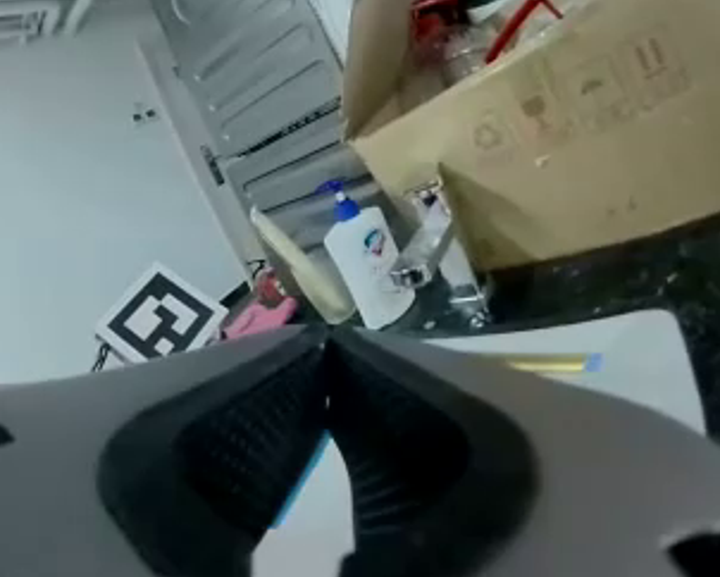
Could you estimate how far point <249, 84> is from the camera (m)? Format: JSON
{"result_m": 0.739}
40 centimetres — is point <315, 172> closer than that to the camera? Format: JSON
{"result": false}
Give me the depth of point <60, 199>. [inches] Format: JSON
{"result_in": 64.8}
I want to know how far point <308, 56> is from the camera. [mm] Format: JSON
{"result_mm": 642}
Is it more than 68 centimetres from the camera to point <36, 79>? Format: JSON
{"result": true}
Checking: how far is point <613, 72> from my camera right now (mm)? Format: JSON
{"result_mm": 256}
